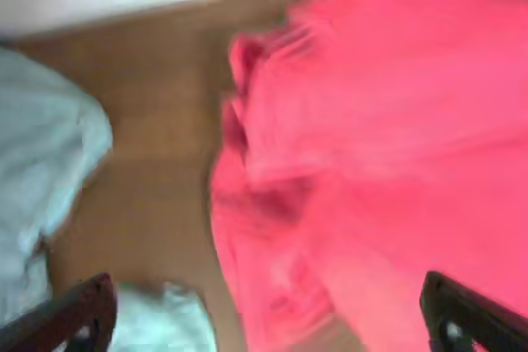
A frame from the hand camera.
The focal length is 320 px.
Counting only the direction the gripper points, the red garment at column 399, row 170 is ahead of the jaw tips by 176 mm.
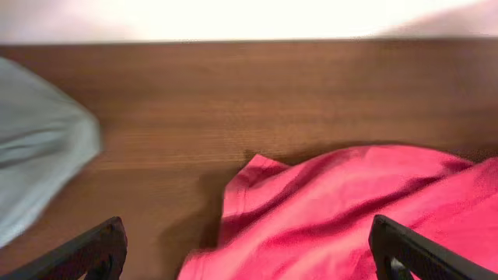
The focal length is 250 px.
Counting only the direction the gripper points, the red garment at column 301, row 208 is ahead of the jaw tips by 110 mm.
